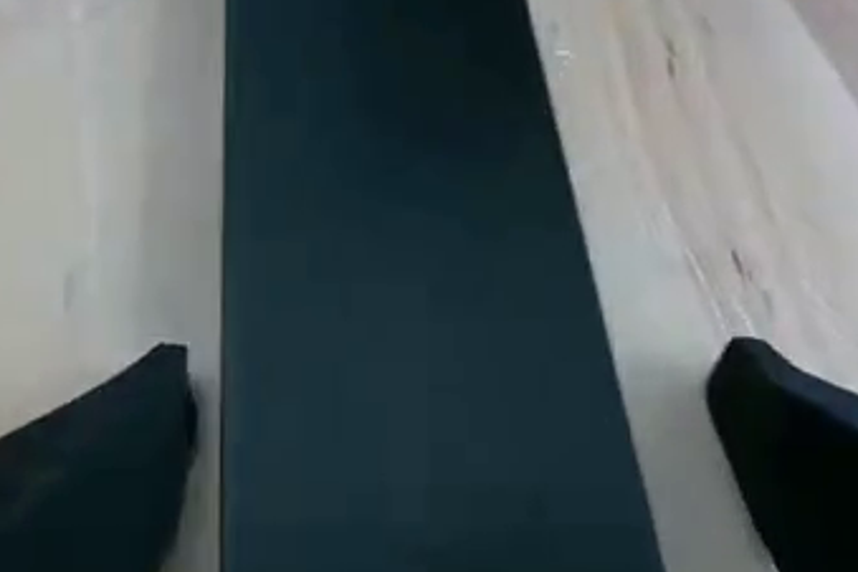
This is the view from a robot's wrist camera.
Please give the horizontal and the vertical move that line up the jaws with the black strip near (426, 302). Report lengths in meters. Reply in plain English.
0.006 metres to the left and 0.017 metres up in the gripper frame.

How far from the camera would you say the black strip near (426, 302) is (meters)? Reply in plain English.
The camera is 0.095 metres from the black strip near (426, 302).

